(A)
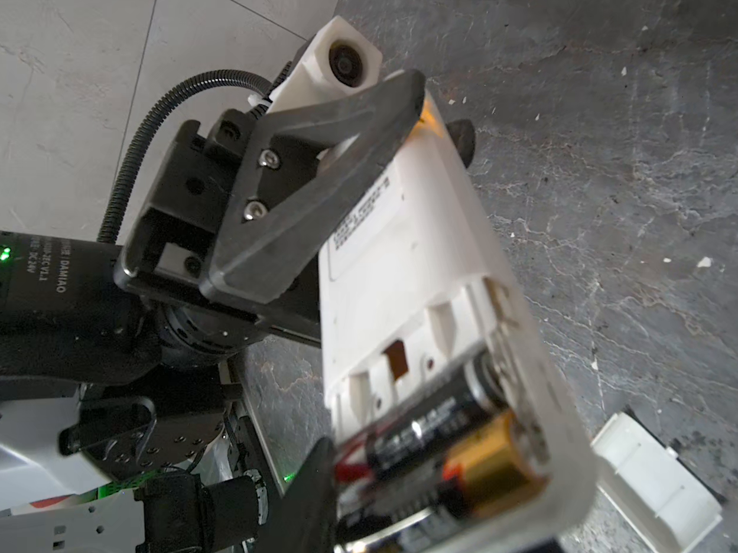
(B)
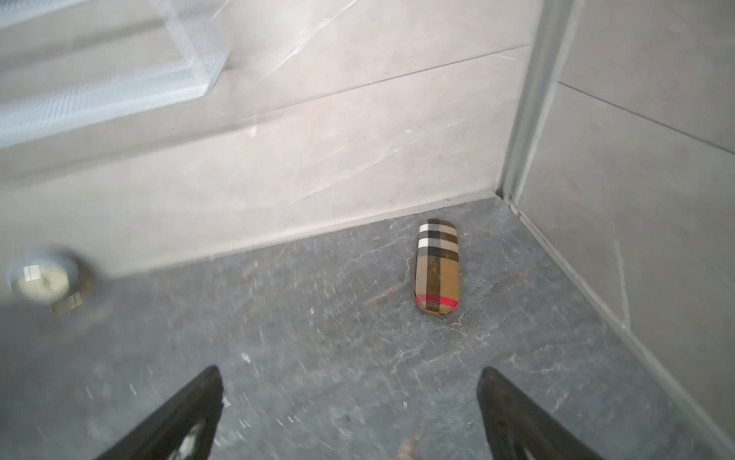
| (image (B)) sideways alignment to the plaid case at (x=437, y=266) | 4.8 inches to the right |
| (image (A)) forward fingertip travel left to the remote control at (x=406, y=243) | 0.7 inches |
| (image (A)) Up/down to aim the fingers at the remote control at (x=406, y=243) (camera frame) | up |
